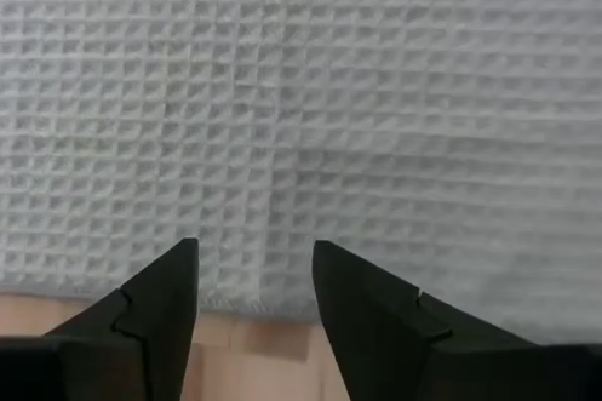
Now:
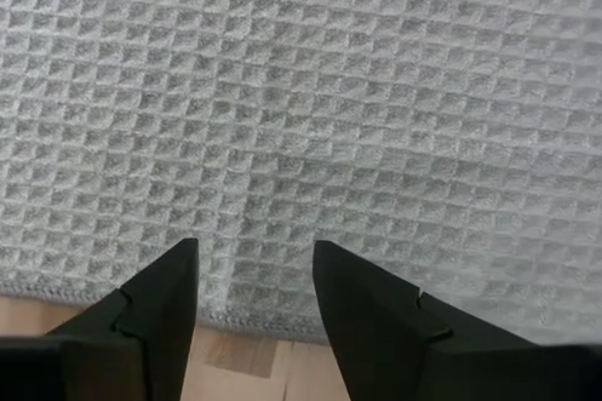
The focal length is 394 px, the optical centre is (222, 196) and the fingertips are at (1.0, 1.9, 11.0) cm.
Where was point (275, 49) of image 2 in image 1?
[286, 49]
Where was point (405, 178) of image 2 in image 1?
[422, 160]
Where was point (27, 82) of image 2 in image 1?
[61, 103]
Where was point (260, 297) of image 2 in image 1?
[291, 285]
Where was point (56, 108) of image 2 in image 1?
[89, 124]
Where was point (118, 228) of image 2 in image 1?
[153, 229]
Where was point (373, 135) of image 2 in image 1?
[388, 121]
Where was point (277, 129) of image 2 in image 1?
[295, 124]
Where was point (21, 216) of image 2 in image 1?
[64, 225]
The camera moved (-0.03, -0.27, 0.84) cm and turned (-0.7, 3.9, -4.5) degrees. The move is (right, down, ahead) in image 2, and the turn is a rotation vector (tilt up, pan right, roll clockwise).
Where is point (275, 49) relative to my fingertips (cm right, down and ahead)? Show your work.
In image 1: (286, 49)
Lens distortion: small
With the camera's turn undone = (286, 49) rotated by (0.7, -3.9, 4.5) degrees = (270, 49)
Disparity in x = 270 - 275 = -5 px, too small to triangulate
Estimated depth ~ 12.9 cm
Right of the camera = (x - centre x) * depth / focal length = (275 - 222) * 12.9 / 394 = 1.7 cm
Down from the camera = (y - centre y) * depth / focal length = (49 - 196) * 12.9 / 394 = -4.8 cm
Offset = (right, down, depth) - fingertips = (1.7, -4.8, 12.9) - (1.0, 1.9, 11.0) = (0.7, -6.7, 1.9) cm
Between the fingers? no
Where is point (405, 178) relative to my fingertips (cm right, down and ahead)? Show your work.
In image 1: (422, 160)
Lens distortion: small
With the camera's turn undone = (422, 160) rotated by (0.7, -3.9, 4.5) degrees = (392, 171)
Disparity in x = 392 - 405 = -13 px
Pixels from centre = 392 - 222 = 170 px
Depth = (focal length * move right - pixels from centre * move ahead) / disparity = (394 * (-0.03) - 170 * 0.84) / (-13) = (-11.82 - 142.8) / (-13) = -154.62 / (-13) = 11.9 cm
Right of the camera = (x - centre x) * depth / focal length = (405 - 222) * 11.9 / 394 = 5.5 cm
Down from the camera = (y - centre y) * depth / focal length = (178 - 196) * 11.9 / 394 = -0.5 cm
Offset = (right, down, depth) - fingertips = (5.5, -0.5, 11.9) - (1.0, 1.9, 11.0) = (4.5, -2.4, 0.9) cm
Between the fingers? no
